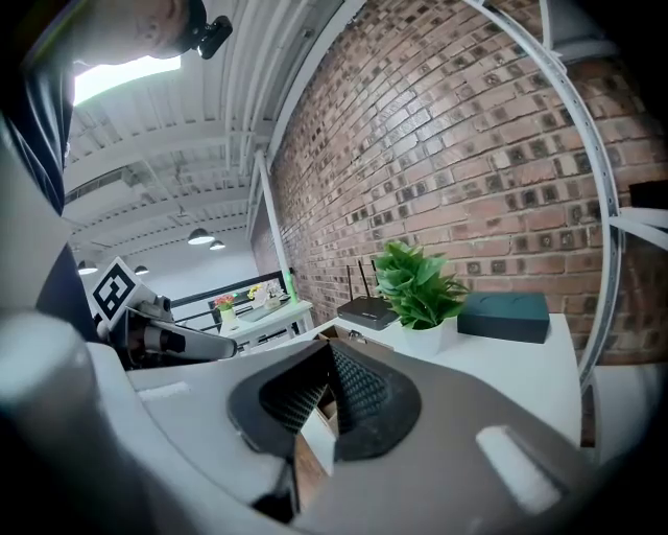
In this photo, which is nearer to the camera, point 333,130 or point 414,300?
point 414,300

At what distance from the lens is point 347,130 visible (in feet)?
2.183

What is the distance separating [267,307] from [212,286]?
4.218 meters

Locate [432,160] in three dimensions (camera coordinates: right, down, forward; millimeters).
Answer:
(334, -355, 419)

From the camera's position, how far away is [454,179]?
0.384 m

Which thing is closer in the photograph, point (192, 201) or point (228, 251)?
point (192, 201)

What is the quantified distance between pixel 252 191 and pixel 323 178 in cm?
223.0

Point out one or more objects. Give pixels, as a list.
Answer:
- container (336, 335)

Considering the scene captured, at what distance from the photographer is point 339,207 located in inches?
35.36

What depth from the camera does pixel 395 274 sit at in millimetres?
295

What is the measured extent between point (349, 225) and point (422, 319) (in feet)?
2.231

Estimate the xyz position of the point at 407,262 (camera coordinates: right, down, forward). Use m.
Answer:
(0.149, -0.006, 0.298)

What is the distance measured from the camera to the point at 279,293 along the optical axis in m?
1.077

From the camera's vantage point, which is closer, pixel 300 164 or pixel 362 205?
pixel 362 205

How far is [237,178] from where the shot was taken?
2.306m

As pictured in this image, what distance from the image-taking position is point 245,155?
160.6 cm

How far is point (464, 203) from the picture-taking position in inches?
15.05

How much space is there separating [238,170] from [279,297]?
232.0 cm
